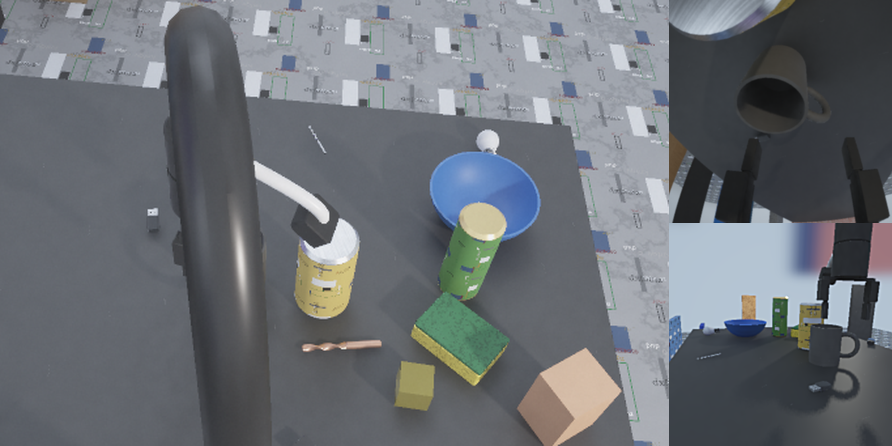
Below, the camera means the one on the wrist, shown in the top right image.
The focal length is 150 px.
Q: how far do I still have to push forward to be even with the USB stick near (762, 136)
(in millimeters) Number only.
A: 89
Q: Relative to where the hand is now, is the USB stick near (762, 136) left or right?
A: left
